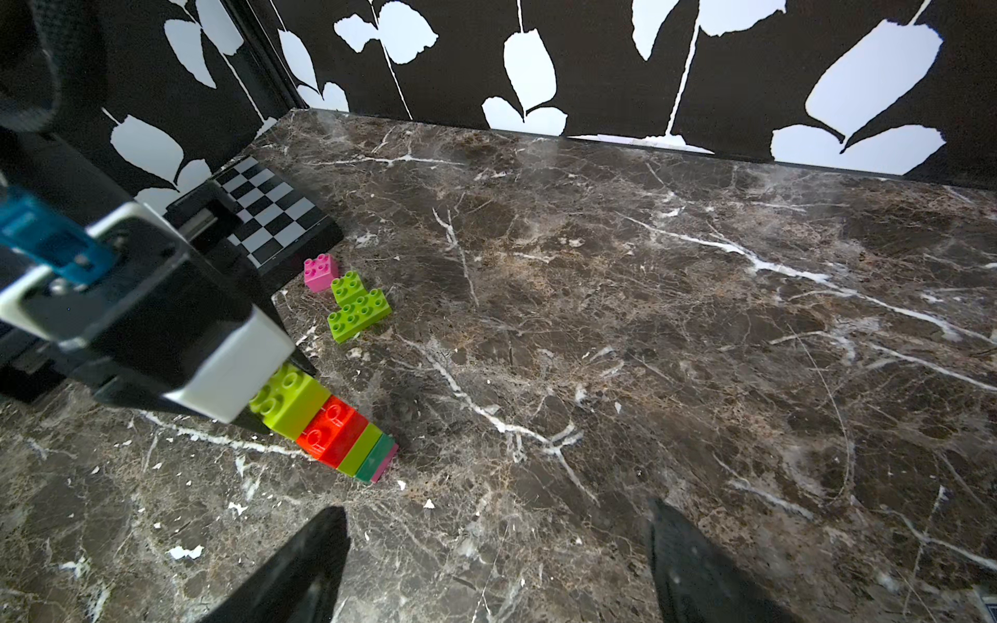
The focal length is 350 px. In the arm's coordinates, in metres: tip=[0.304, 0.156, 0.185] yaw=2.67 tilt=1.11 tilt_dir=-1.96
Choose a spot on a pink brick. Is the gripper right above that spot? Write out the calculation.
Pink brick: pixel (320, 271)
Spot straight below the gripper: (538, 567)
Error right in the image ~ -0.231 m
Error up in the image ~ 0.262 m
Image right, in the arm's axes = (cos(yaw), sin(yaw)) = (cos(2.67), sin(2.67)) = (-0.891, 0.454)
Image up, in the arm's axes = (-sin(yaw), cos(yaw)) = (-0.454, -0.891)
Move = error right * image right + error up * image up = -0.231 * (-0.891, 0.454) + 0.262 * (-0.454, -0.891) = (0.087, -0.338) m
New position = tip + move = (0.304, 0.156) + (0.087, -0.338) = (0.391, -0.182) m
Distance to move = sqrt(0.087**2 + (-0.338)**2) = 0.349 m
Lined up (within 0.02 m)? 0.349 >= 0.02, so no
